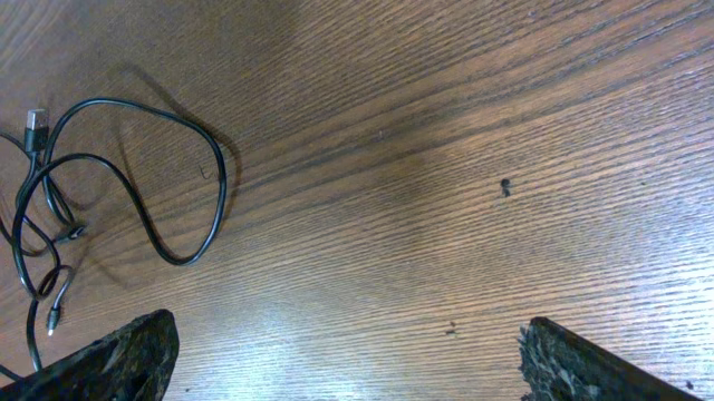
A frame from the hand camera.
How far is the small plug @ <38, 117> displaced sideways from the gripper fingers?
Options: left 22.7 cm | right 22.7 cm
left 22.7 cm
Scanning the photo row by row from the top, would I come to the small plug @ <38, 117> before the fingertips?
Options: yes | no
yes
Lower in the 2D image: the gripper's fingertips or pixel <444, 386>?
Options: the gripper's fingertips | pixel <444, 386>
pixel <444, 386>
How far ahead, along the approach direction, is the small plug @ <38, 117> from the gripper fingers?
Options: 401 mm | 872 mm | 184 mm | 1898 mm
184 mm
